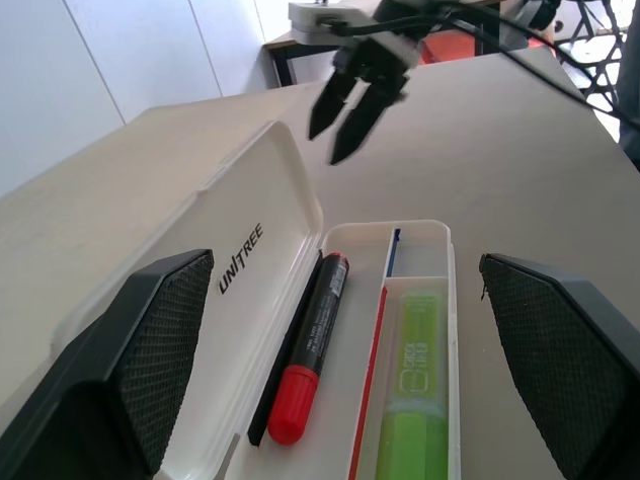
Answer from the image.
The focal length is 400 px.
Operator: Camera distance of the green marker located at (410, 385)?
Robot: Approx. 17.6 cm
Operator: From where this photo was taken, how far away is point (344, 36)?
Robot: Approx. 27.0 cm
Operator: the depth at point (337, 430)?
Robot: Approx. 17.3 cm
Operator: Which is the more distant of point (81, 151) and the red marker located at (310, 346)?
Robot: Point (81, 151)
